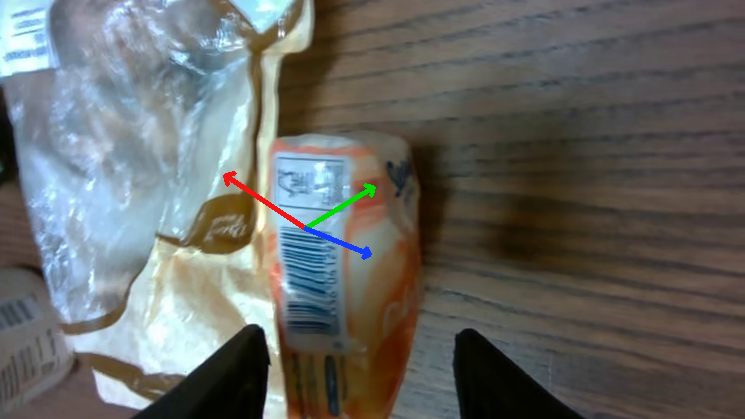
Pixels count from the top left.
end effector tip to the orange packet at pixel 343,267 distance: 0.03 m
